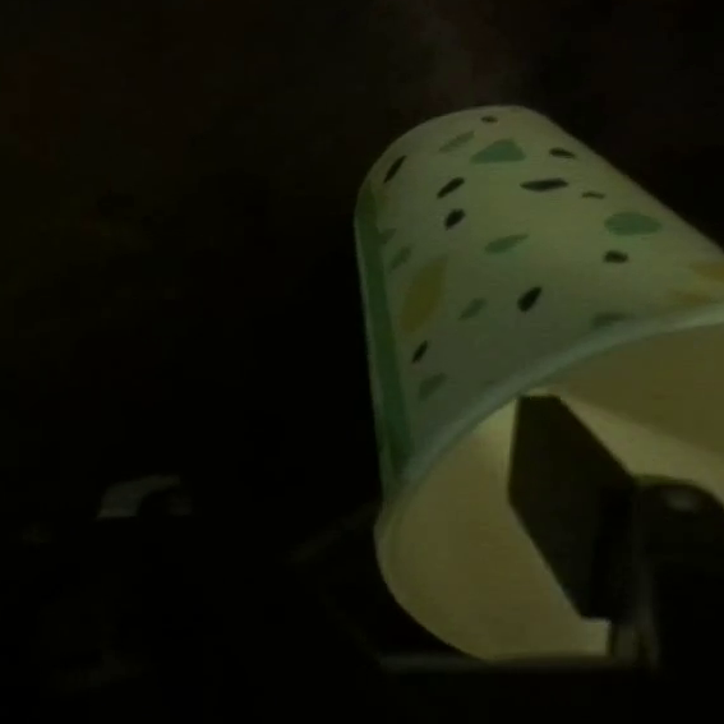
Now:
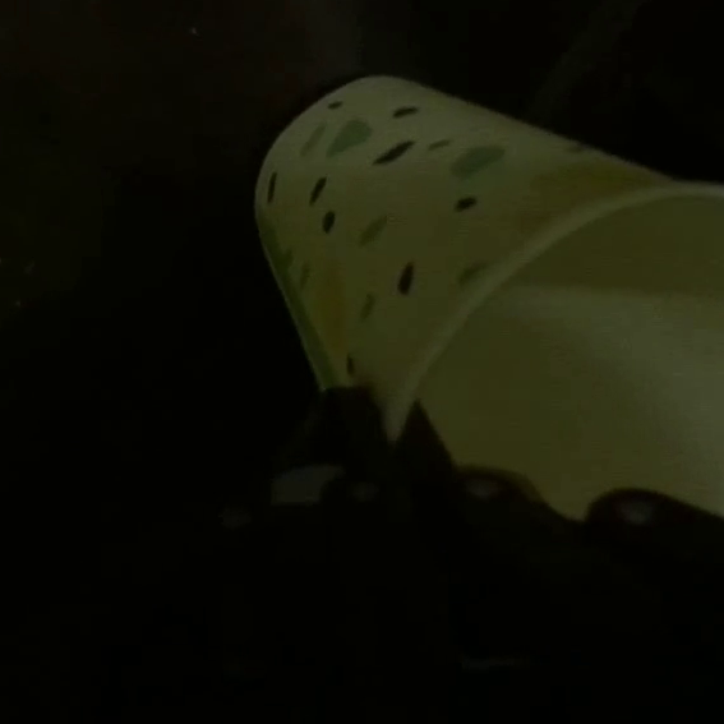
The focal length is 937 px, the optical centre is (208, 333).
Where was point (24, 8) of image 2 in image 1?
[13, 326]
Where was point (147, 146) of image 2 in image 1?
[66, 439]
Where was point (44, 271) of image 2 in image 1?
out of view
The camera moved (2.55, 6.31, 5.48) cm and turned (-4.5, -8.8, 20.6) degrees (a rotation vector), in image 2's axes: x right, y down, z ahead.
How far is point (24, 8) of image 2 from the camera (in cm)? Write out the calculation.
In image 1: (13, 326)
Lens distortion: small
Corrected for the turn = (13, 326) rotated by (4.5, 8.8, -20.6) degrees = (153, 297)
Parallax in y = 297 - 8 = 289 px
Pixels from centre = 297 - 333 = -36 px
Depth = (focal length * move down - pixels from centre * move ahead) / parallax = (937 * 6.31 - (-36) * 5.48) / 289 = (5912.47 - (-197.28)) / 289 = 6109.75 / 289 = 21.1 cm
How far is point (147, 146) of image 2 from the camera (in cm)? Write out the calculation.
In image 1: (66, 439)
Lens distortion: small
Corrected for the turn = (66, 439) rotated by (4.5, 8.8, -20.6) degrees = (241, 383)
Parallax in y = 383 - 146 = 237 px
Pixels from centre = 383 - 333 = 50 px
Depth = (focal length * move down - pixels from centre * move ahead) / parallax = (937 * 6.31 - 50 * 5.48) / 237 = (5912.47 - 274) / 237 = 5638.47 / 237 = 23.8 cm
